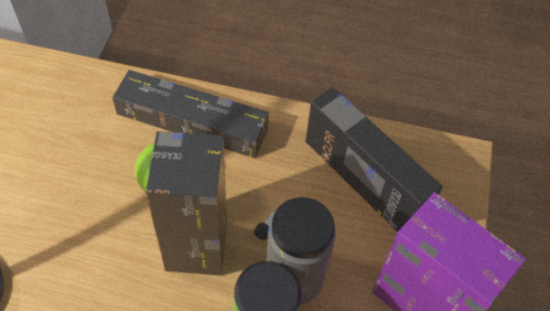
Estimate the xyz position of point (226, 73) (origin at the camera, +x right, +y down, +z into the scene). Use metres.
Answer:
(-0.149, -0.252, 2.078)

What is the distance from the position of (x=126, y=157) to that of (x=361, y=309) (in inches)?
13.77

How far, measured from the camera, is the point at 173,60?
2.097 m

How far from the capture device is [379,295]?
787 mm

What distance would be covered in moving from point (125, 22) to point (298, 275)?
1653 millimetres

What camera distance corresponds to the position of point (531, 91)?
2.084m

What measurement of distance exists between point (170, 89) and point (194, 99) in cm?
3.6

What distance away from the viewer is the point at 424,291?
0.702m

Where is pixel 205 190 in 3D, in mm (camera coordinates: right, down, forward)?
(-65, 33, 635)

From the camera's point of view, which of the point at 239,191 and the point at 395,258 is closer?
the point at 395,258

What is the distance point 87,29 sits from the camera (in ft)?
6.400

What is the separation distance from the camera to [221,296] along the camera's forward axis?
785 millimetres

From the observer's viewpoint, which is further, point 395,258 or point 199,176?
point 395,258

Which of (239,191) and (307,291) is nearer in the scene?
(307,291)

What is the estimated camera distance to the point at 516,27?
2.219 metres

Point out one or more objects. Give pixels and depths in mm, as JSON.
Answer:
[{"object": "can", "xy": [266, 307], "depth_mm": 654}, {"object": "jar", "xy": [303, 242], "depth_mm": 668}, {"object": "box", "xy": [445, 272], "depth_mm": 646}]

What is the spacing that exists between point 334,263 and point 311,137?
16.6cm

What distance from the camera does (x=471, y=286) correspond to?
0.633m
